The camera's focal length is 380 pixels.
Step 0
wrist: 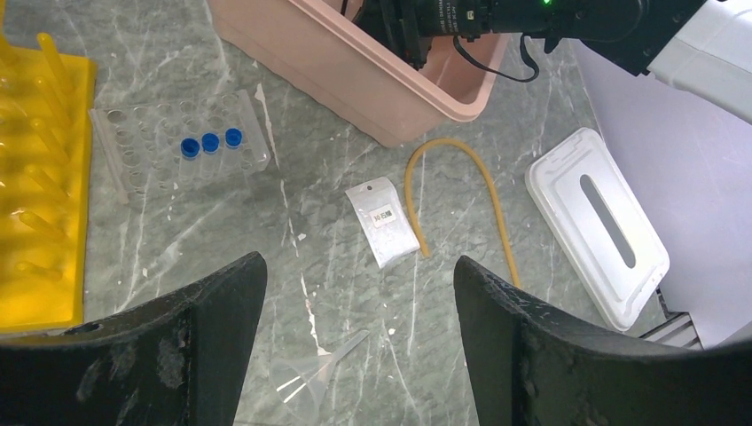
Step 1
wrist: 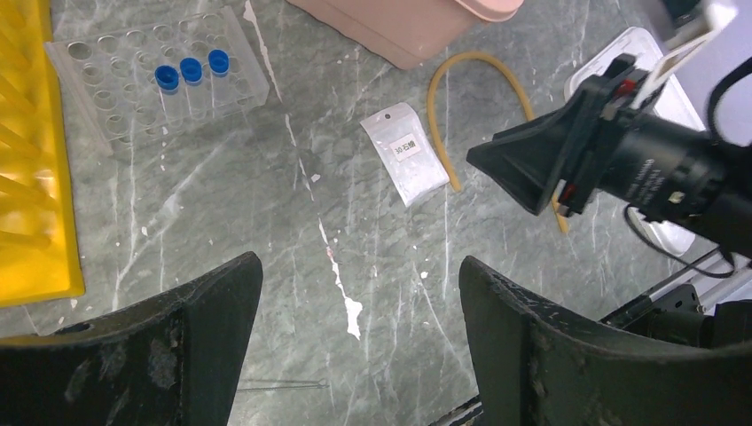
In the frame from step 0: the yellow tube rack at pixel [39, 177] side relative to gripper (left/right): left
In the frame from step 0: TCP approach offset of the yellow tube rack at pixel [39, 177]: 102 mm
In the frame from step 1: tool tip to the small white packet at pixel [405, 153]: 251 mm
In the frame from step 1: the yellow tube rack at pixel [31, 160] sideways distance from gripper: left by 234 mm
